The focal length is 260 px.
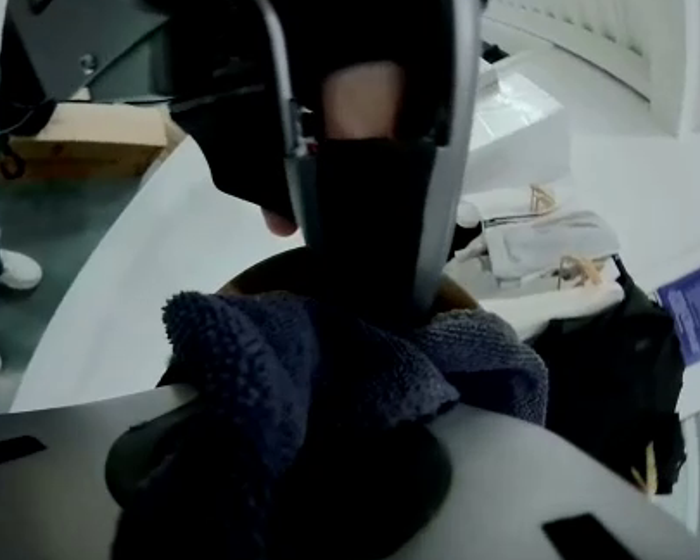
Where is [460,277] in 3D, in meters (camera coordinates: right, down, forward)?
(0.447, -0.004, 1.067)

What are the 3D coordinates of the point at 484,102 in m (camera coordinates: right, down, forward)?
(0.706, -0.820, 1.086)

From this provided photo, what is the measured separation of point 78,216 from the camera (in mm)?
598

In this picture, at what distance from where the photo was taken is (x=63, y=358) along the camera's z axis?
0.975ft

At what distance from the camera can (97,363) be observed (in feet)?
1.040

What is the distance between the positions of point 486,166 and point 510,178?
0.151 meters

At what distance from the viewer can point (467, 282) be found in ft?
3.436

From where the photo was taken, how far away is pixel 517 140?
940mm

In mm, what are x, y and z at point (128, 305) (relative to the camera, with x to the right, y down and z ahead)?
(-349, 53, 327)

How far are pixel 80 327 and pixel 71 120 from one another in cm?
82.0

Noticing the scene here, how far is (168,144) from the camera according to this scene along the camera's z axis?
75.9 cm

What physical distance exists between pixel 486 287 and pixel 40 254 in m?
1.578

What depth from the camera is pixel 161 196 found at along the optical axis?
1.146 feet

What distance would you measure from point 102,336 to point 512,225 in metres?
1.101

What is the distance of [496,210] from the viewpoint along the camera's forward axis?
2.874ft

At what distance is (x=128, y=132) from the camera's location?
63.6cm
